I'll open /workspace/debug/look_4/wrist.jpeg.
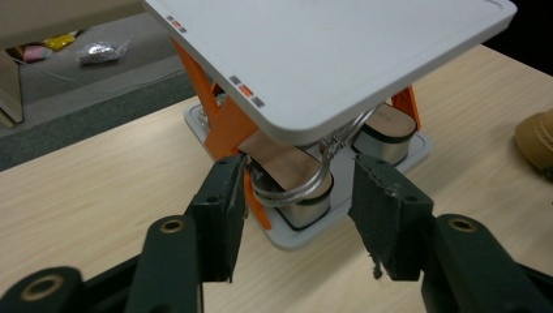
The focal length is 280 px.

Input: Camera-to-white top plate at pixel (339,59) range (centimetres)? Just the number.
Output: 19.1
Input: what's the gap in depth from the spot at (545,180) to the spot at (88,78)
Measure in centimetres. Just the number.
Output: 124.6
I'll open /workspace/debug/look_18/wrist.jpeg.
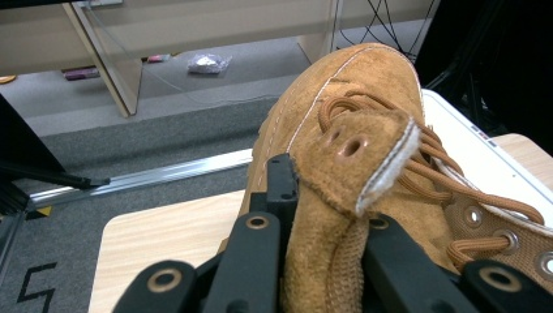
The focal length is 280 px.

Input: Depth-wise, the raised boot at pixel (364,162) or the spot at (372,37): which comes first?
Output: raised boot at pixel (364,162)
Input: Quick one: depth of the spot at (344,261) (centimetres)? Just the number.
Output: 6.6
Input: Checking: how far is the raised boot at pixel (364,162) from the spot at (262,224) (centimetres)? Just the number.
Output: 3.0
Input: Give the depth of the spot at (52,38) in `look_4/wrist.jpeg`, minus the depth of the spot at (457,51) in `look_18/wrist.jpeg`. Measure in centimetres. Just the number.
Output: 54.1
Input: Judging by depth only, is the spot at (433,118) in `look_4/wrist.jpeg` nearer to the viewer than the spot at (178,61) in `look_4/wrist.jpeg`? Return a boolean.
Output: True
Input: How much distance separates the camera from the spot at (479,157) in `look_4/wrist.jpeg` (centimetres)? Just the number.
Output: 35.2
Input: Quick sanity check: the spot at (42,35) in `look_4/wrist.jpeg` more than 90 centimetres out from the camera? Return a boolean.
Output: True
